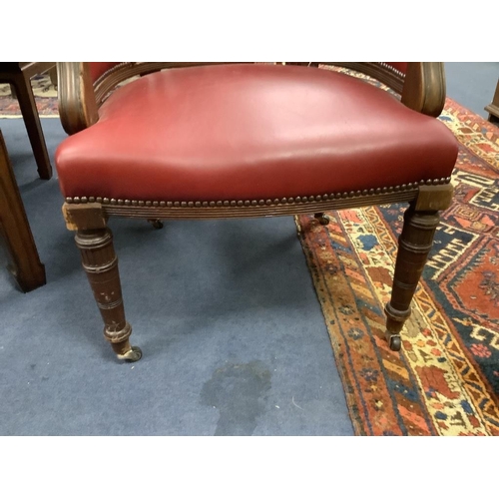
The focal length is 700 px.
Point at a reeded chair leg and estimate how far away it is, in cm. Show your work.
Location: (103, 273)
Edges: (81, 206), (129, 359)
Apparent span = sqrt((129 - 81)^2 + (359 - 206)^2) = 160 px
Real span ≈ 25.4 cm
Distance = focal length * real span / apparent span = 700 * 25.4 / 160 = 111.1 cm
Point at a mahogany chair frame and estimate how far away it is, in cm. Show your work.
Location: (99, 209)
Edges: (63, 206), (452, 191)
Apparent span = sqrt((452 - 63)^2 + (206 - 191)^2) = 389 px
Real span ≈ 59.7 cm
Distance = focal length * real span / apparent span = 700 * 59.7 / 389 = 107.4 cm
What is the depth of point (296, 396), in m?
1.183
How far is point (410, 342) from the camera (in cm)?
128.2
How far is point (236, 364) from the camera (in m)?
1.242
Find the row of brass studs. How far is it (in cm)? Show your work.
Location: (254, 201)
Edges: (66, 201), (449, 180)
Apparent span = sqrt((449 - 66)^2 + (201 - 180)^2) = 384 px
Real span ≈ 56.8 cm
Distance = focal length * real span / apparent span = 700 * 56.8 / 384 = 103.5 cm
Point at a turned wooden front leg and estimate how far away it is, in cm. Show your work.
Location: (413, 253)
Edges: (391, 347), (433, 186)
Apparent span = sqrt((433 - 391)^2 + (347 - 186)^2) = 166 px
Real span ≈ 27.0 cm
Distance = focal length * real span / apparent span = 700 * 27.0 / 166 = 113.9 cm
